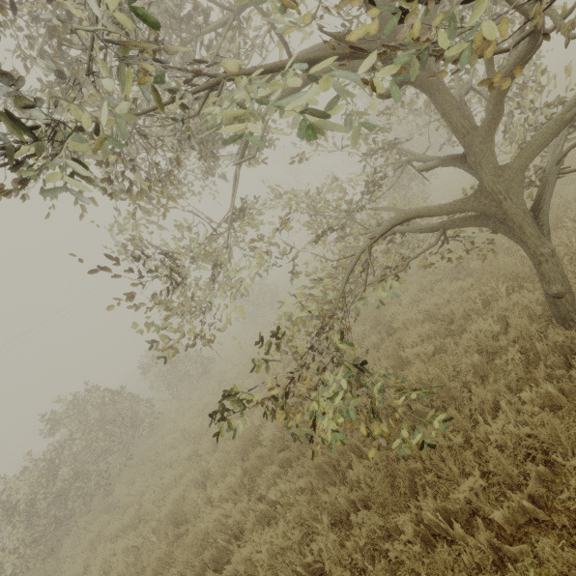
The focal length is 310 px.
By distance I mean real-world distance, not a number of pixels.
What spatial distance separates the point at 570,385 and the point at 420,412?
1869 millimetres

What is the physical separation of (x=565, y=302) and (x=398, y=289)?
472 cm

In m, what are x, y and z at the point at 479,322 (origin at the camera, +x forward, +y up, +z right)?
(5.05, -0.56, 3.13)

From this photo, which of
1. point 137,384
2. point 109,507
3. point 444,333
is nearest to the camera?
point 444,333

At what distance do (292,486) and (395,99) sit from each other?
553 centimetres

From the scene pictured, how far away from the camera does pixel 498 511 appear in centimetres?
301

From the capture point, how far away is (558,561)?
2648 millimetres

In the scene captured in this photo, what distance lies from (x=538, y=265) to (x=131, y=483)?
12.2m

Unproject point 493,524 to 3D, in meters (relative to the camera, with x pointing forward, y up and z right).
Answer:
(3.16, -2.40, 2.09)

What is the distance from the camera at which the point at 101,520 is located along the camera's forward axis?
861 cm

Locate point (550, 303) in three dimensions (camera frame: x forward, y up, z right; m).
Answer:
(3.87, -0.20, 3.29)

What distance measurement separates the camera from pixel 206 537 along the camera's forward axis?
5113 millimetres

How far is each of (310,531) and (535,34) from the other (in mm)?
5738

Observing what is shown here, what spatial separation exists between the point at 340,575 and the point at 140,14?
15.2 ft

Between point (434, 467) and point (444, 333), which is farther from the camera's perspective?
point (444, 333)

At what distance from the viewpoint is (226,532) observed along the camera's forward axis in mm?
5296

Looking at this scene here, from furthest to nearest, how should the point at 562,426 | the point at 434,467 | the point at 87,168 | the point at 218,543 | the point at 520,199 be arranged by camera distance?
the point at 218,543 > the point at 434,467 > the point at 520,199 > the point at 562,426 > the point at 87,168

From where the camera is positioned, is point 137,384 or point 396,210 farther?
point 137,384

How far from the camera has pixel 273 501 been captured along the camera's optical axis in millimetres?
5316

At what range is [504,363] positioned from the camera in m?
4.40

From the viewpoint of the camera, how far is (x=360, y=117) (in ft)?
18.4

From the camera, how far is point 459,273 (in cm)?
789

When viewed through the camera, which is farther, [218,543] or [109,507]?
[109,507]
